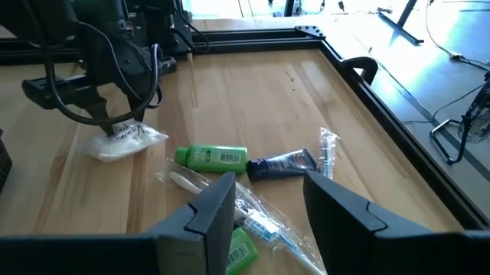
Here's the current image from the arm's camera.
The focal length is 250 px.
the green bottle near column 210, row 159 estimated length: 0.10 meters
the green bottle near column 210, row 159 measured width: 0.04 meters
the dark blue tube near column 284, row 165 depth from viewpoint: 0.33 meters
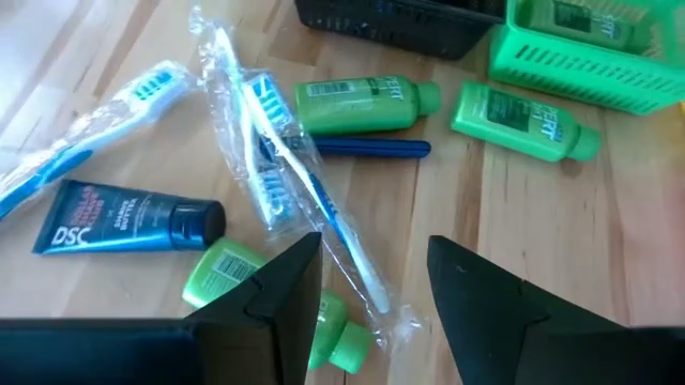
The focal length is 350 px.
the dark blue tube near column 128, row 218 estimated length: 0.10 meters
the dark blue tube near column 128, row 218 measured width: 0.04 meters
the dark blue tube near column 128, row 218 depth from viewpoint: 0.19 meters
